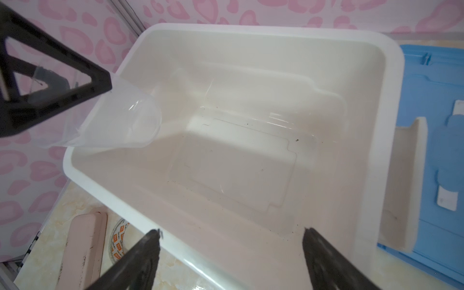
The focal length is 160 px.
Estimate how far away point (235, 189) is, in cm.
30.5
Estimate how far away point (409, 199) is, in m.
0.105
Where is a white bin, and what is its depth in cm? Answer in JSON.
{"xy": [264, 160], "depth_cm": 30.7}
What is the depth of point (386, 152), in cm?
11.8
